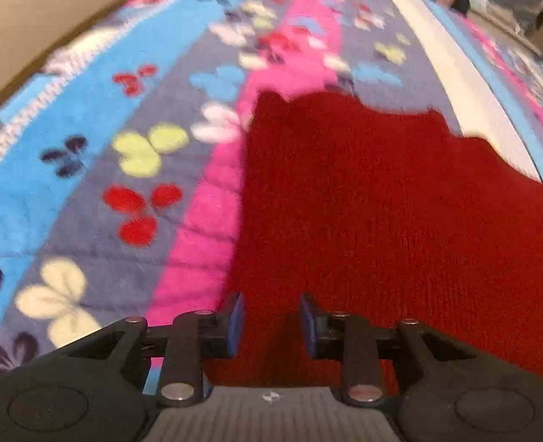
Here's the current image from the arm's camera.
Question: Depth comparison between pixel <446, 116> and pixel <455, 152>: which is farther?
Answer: pixel <446, 116>

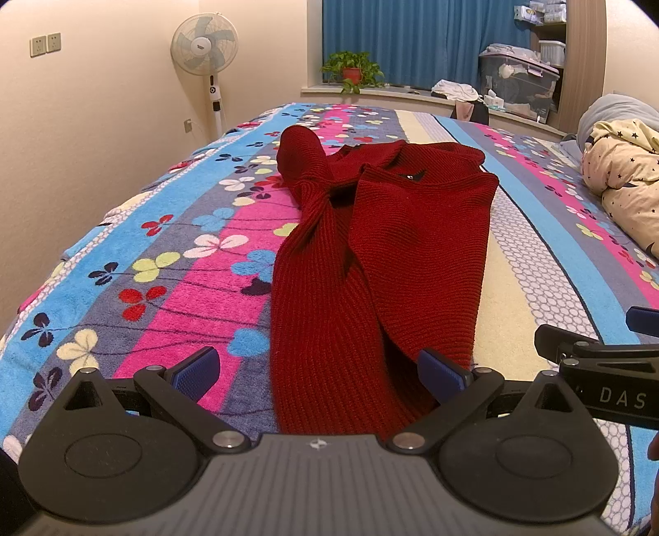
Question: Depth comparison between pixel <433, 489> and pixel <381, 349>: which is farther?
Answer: pixel <381, 349>

